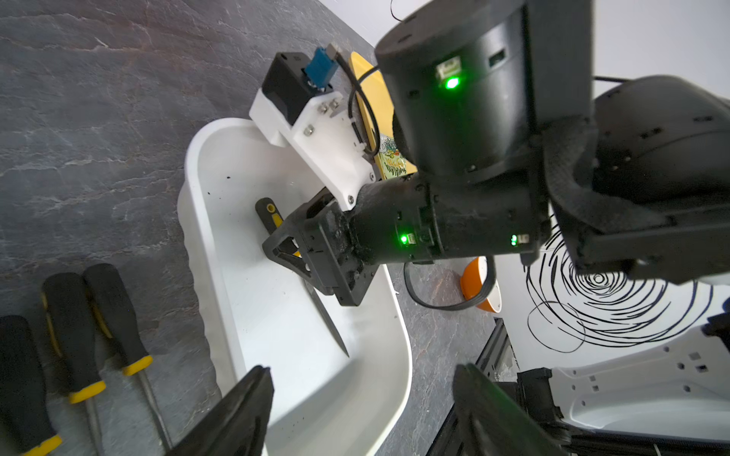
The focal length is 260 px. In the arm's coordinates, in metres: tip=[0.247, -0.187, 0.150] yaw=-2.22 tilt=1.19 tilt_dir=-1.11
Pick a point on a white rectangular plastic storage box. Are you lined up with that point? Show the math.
White rectangular plastic storage box: pixel (340, 398)
Going straight down, the gripper lands at: (210, 379)
Gap right in the picture ≈ 0.119 m
Gap up in the picture ≈ -0.014 m
Picture right, in the arm's axes = (cos(yaw), sin(yaw)) = (cos(-2.22), sin(-2.22)) = (-0.605, -0.797)
Picture up, in the arm's axes = (-sin(yaw), cos(yaw)) = (0.797, -0.605)
Move = gap right × picture right + gap up × picture up = 0.119 × (-0.605, -0.797) + (-0.014) × (0.797, -0.605) = (-0.083, -0.086) m
New position = tip + move = (0.247, -0.187) + (-0.083, -0.086) = (0.164, -0.273) m
Length of the move = √((-0.083)² + (-0.086)²) = 0.120 m
Lined up (within 0.02 m)? 0.120 ≥ 0.02, so no
